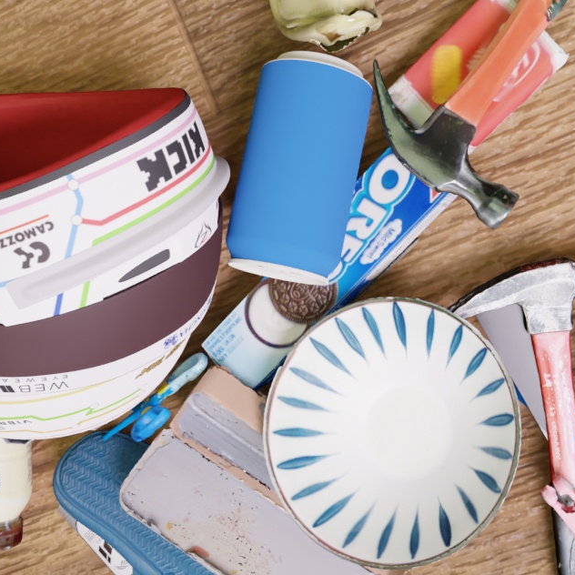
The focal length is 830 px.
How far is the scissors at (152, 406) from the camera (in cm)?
65.0
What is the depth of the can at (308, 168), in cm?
57.0
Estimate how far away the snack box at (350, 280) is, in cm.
63.3
